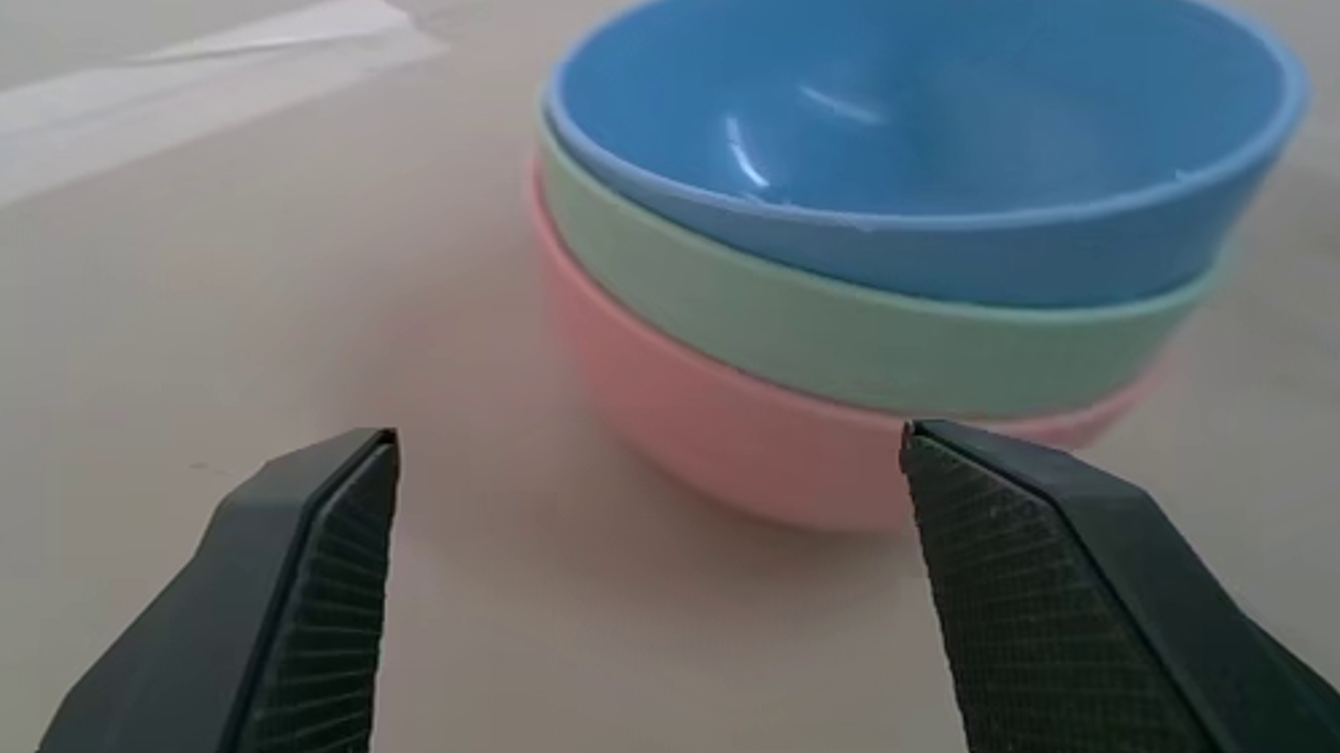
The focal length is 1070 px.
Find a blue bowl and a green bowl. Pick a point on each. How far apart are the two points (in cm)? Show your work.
Blue bowl: at (846, 106), depth ≈ 26.8 cm
Green bowl: at (830, 337), depth ≈ 16.9 cm
Difference across the image ≈ 6.9 cm
Depth difference = 26.8 − 16.9 = 9.9 cm
Distance = √(difference across the image² + depth difference²) = √(6.9² + 9.9²) = 12.1 cm
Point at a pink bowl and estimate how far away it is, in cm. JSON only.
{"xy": [792, 458], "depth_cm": 18.5}
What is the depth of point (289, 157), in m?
0.32
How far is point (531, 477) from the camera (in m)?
0.23
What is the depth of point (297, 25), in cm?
39.3
